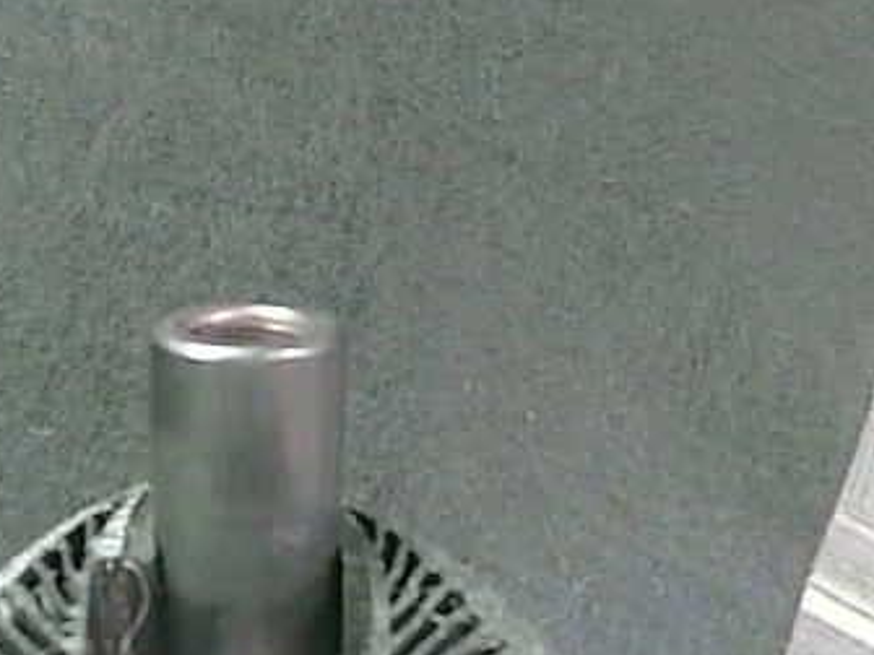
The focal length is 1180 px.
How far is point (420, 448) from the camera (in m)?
0.205
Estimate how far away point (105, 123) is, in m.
0.220
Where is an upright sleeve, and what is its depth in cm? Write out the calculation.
Position in the image: (245, 427)
Edge pixels: (149, 501), (339, 501)
Size in the image = 339 - 149 = 190 px
Actual size ≈ 2.0 cm
Distance = focal length * actual size / size in the image = 1180 * 2.0 / 190 = 12.4 cm
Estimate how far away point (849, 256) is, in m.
0.248
